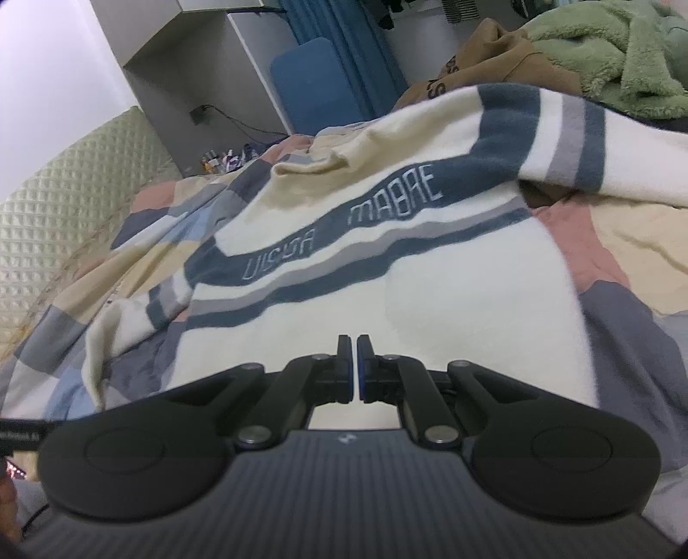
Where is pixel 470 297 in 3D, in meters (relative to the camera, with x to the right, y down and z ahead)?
(0.104, 0.028, 0.261)

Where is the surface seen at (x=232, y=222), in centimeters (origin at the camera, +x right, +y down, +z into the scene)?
(-24.3, -9.0, 62.9)

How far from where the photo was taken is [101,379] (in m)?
0.422

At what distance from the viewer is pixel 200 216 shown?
2.651 feet

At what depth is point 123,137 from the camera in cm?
109.8

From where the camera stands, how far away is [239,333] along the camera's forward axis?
378mm

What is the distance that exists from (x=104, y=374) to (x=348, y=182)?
1.894 ft

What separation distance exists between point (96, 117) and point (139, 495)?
1762 mm

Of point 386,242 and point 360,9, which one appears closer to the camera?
point 386,242

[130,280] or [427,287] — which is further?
[130,280]

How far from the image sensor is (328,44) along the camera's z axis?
1324 millimetres

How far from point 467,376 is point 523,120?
0.415 meters

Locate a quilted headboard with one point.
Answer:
[65,181]

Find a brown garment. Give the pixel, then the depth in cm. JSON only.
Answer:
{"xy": [486, 65], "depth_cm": 41.4}

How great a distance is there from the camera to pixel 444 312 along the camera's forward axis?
26.6 centimetres

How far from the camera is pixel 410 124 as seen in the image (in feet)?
1.516

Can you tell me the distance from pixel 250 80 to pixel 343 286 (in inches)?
63.30

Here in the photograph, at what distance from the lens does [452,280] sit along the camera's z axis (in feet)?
0.934

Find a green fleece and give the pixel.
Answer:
(611, 56)

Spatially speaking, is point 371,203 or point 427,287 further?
point 371,203
